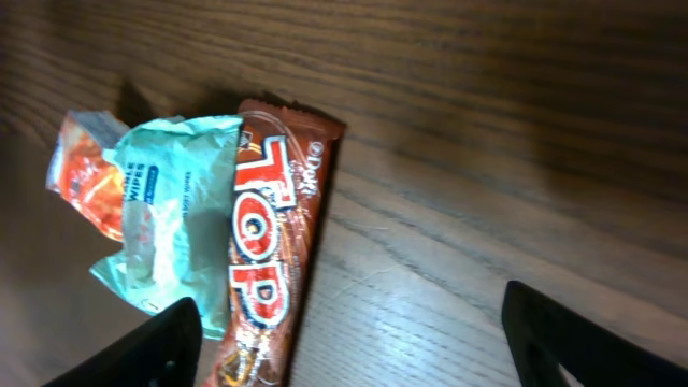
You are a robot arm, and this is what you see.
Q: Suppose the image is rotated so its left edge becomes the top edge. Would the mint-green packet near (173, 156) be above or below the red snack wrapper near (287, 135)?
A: above
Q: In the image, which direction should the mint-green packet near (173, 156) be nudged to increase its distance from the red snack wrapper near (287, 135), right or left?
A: left
